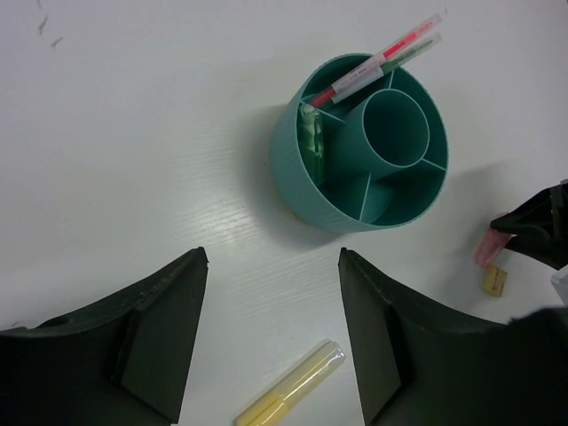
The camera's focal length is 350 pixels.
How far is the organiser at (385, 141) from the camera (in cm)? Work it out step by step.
Real size ≈ 14.7 cm
Opposite edges: (350, 54), (365, 230)
Size in the image = √((365 − 350)² + (230 − 54)²) = 177 px
Depth = focal length × real size / size in the image = 350 × 14.7 / 177 = 29.1 cm
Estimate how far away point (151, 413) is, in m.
0.091
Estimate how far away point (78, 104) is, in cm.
29.7
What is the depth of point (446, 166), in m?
0.307
